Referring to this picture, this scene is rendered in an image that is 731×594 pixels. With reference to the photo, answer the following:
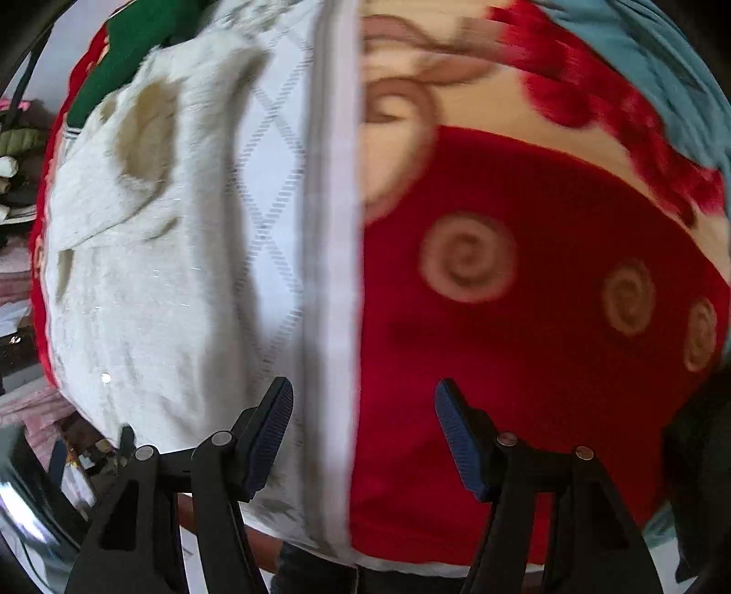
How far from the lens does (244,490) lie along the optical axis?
55 millimetres

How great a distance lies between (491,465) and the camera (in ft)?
0.204

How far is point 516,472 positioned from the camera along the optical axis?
55 mm

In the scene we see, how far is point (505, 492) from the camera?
0.049 m

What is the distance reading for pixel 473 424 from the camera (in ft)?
0.261

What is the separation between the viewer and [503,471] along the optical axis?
2.31 inches

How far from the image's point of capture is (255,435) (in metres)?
0.073
